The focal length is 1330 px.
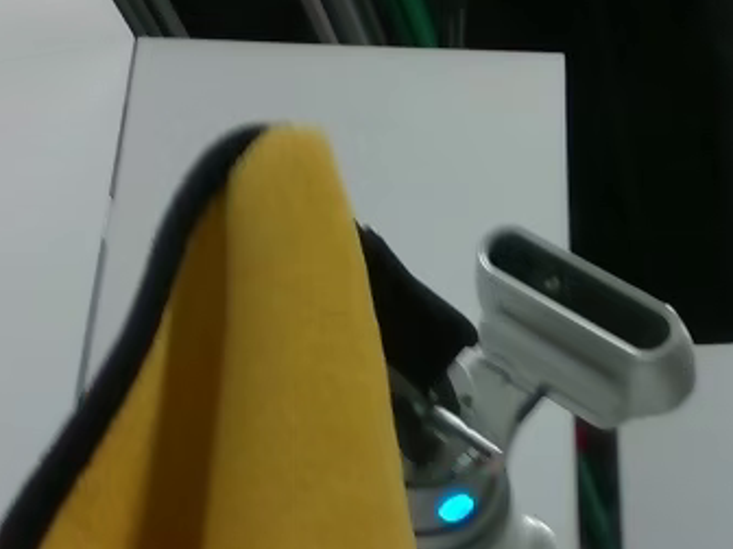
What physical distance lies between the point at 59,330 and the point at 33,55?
20.5 centimetres

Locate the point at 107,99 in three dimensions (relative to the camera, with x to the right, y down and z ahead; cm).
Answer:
(-21.6, -14.6, 112.2)

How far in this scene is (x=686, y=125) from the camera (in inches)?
135.12

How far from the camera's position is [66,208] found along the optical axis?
3.360ft

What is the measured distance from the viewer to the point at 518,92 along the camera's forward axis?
115.7 cm

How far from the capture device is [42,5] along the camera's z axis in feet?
3.36

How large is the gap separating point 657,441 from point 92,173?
739 mm

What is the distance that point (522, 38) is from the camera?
3207mm

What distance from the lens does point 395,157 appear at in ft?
3.65

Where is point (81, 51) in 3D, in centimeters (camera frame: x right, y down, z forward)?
(-22.8, -17.8, 107.9)

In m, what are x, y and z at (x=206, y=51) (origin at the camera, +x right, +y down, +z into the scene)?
(-0.142, -0.198, 1.193)

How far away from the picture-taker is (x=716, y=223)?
3.79m

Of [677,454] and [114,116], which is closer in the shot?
[114,116]

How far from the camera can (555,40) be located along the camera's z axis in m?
3.20

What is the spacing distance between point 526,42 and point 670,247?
3.239 ft

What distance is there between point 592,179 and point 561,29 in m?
0.62

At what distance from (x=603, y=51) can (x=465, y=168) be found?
2219mm

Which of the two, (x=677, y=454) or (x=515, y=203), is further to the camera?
(x=677, y=454)

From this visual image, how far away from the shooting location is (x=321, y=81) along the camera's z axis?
1.17 metres

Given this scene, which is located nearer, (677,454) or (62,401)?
(62,401)

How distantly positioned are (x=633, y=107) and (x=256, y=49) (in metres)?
2.34
